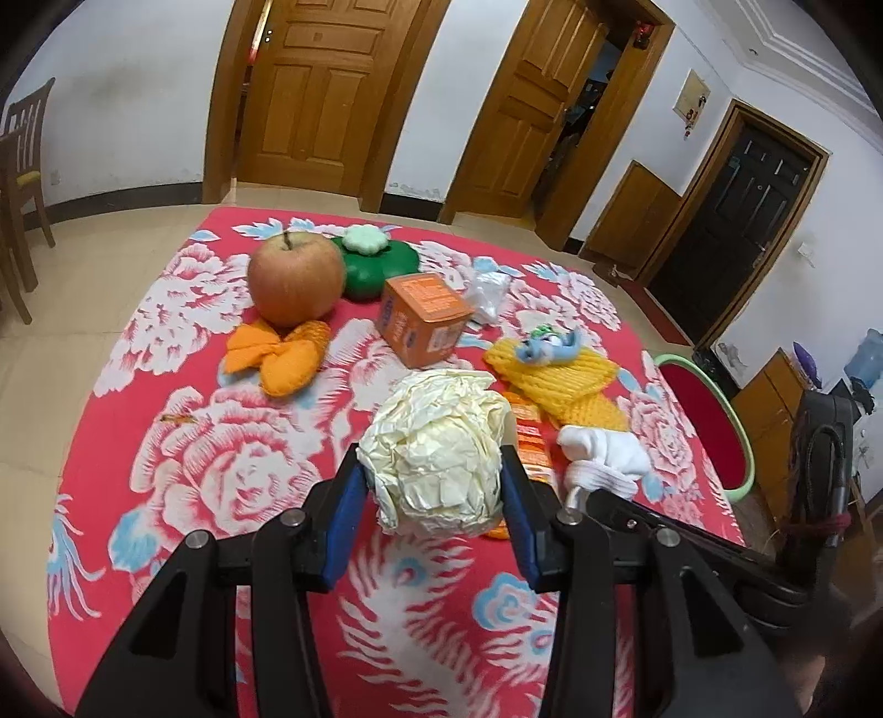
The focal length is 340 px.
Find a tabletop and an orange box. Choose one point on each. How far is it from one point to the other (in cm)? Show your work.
Tabletop: pixel (166, 442), depth ≈ 13.8 cm
Orange box: pixel (423, 321), depth ≈ 20.9 cm
Difference in the image plane ≈ 15.5 cm
Depth difference = 20.9 − 13.8 = 7.1 cm
Distance = √(difference in the image plane² + depth difference²) = √(15.5² + 7.1²) = 17.0 cm
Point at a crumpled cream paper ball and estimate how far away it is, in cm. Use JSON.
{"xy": [442, 453], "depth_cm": 9.3}
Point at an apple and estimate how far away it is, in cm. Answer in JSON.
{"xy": [296, 279], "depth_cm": 19.0}
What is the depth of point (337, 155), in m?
1.599
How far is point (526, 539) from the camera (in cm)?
7.2
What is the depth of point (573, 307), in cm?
39.8
